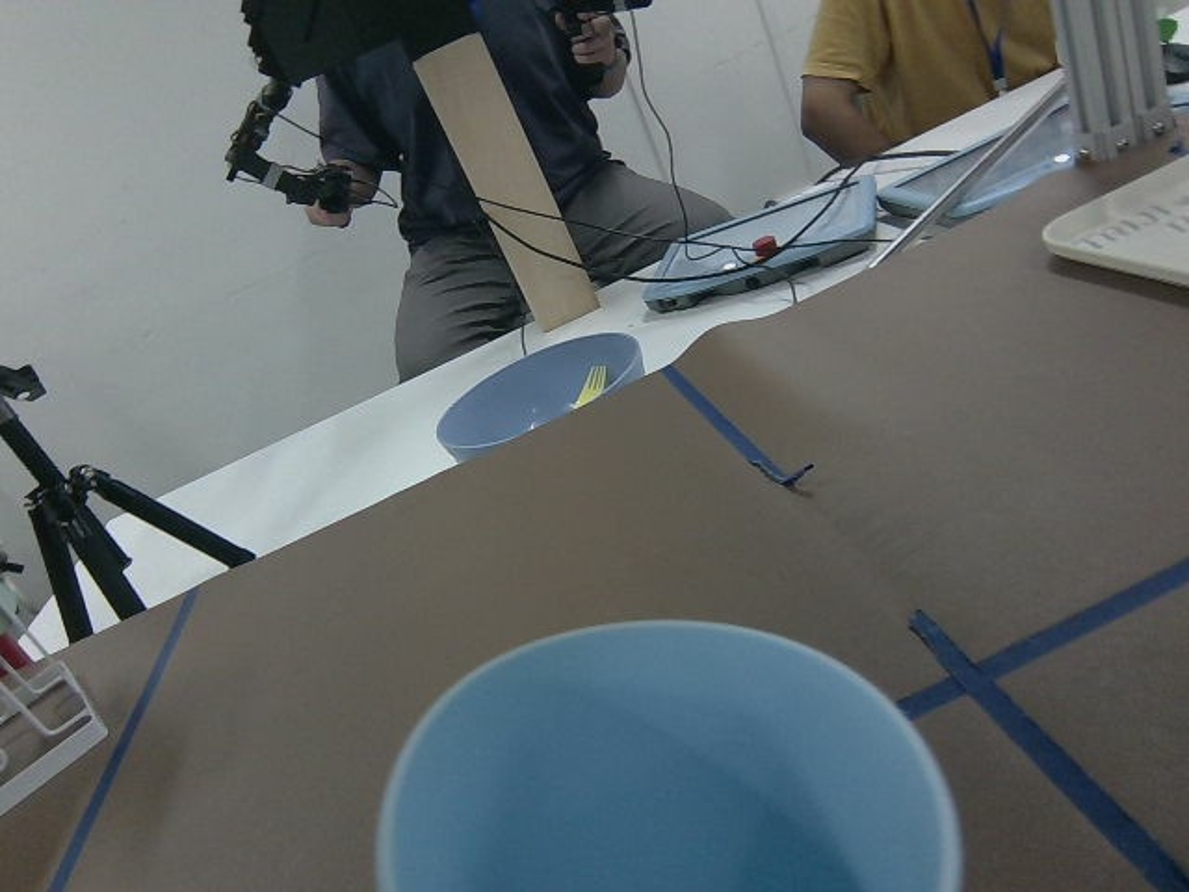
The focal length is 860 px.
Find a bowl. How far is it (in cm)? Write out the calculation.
Location: (534, 391)
Endpoints: (437, 437), (636, 341)
Size in the image = sqrt((636 - 437)**2 + (437 - 341)**2) = 221 px
Real size ~ 19.7 cm
Distance from the camera = focal length * real size / size in the image = 860 * 19.7 / 221 = 76.7 cm
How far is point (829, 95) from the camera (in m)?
1.52
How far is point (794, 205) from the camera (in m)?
1.18
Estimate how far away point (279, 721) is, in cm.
45.5
